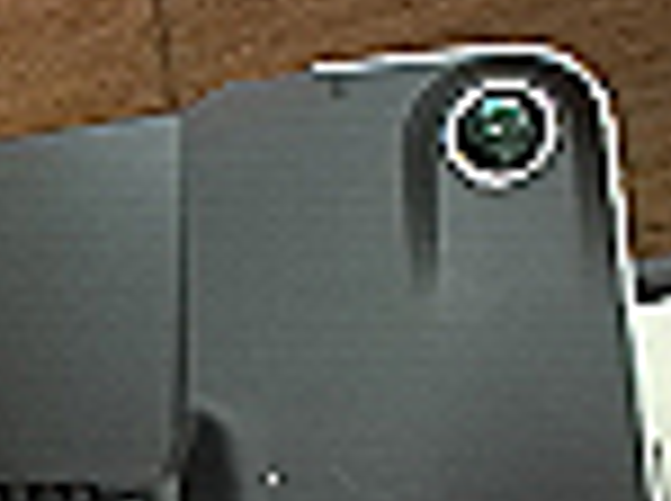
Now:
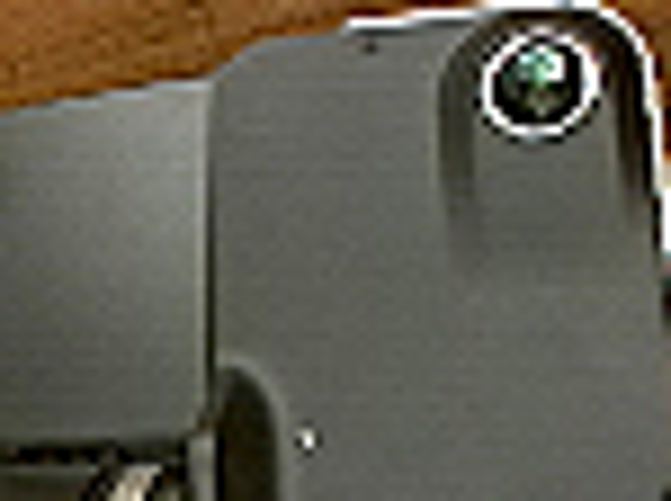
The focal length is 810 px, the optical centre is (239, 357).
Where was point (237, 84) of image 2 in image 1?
[207, 124]
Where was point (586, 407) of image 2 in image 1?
[546, 450]
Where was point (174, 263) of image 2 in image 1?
[145, 301]
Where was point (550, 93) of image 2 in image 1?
[513, 138]
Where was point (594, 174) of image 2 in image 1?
[555, 219]
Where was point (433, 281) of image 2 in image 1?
[399, 325]
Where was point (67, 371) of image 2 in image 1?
[38, 407]
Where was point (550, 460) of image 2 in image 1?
out of view
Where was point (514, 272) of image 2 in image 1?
[477, 317]
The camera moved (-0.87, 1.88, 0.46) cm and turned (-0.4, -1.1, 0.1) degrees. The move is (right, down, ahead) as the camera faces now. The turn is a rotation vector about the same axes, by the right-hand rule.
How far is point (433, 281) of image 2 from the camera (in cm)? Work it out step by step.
In image 1: (399, 325)
Lens distortion: small
Without the rotation = (399, 325) rotated by (0.4, 1.1, -0.1) degrees = (415, 319)
Disparity in y = 319 - 281 = 38 px
Pixels from centre = 319 - 357 = -38 px
Depth = (focal length * move down - pixels from centre * move ahead) / disparity = (810 * 1.88 - (-38) * 0.46) / 38 = (1522.8 - (-17.48)) / 38 = 1540.28 / 38 = 40.5 cm
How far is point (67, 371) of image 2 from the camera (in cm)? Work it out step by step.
In image 1: (38, 407)
Lens distortion: small
Without the rotation = (38, 407) rotated by (0.4, 1.1, -0.1) degrees = (55, 401)
Disparity in y = 401 - 371 = 30 px
Pixels from centre = 401 - 357 = 44 px
Depth = (focal length * move down - pixels from centre * move ahead) / disparity = (810 * 1.88 - 44 * 0.46) / 30 = (1522.8 - 20.24) / 30 = 1502.56 / 30 = 50.1 cm
